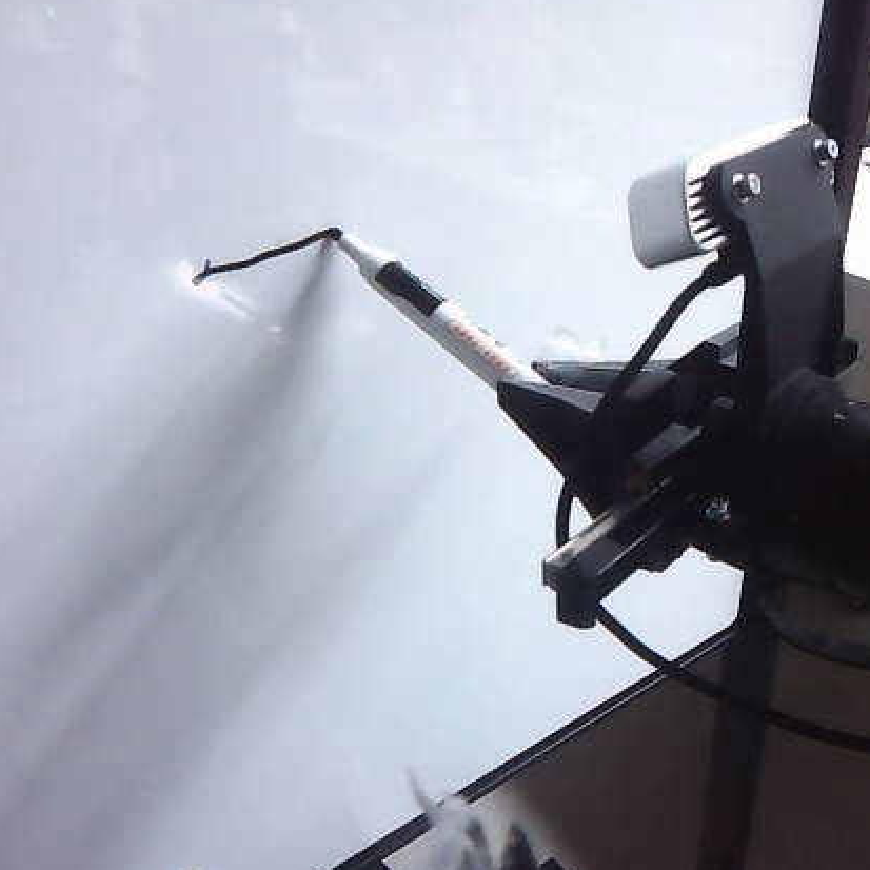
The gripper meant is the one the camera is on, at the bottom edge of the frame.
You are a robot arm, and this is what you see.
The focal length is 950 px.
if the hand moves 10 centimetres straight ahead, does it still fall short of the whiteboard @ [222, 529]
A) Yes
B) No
A
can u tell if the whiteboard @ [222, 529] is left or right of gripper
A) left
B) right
A
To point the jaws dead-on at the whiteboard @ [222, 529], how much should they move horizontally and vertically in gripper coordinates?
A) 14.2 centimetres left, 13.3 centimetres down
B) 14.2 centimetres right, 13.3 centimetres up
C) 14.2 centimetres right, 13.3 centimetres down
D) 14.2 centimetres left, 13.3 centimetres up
A
